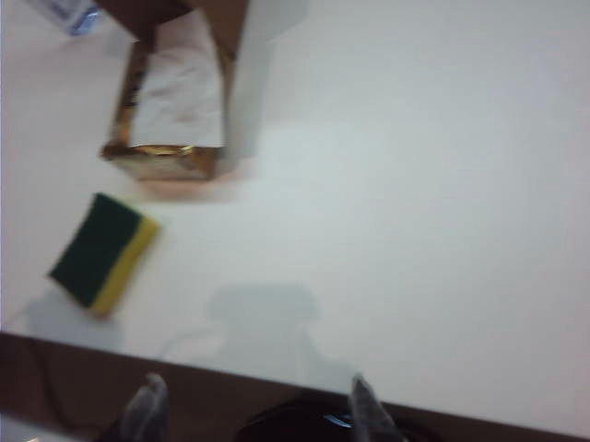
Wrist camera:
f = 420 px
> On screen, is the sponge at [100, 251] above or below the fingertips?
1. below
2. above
2
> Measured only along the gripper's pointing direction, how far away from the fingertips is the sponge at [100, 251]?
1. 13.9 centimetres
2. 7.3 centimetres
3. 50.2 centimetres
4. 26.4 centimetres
4
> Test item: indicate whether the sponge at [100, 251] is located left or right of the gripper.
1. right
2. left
2
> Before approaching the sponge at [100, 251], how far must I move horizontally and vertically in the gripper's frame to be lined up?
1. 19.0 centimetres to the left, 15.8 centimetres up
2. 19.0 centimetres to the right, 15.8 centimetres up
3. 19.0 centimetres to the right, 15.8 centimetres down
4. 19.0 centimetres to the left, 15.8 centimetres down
4
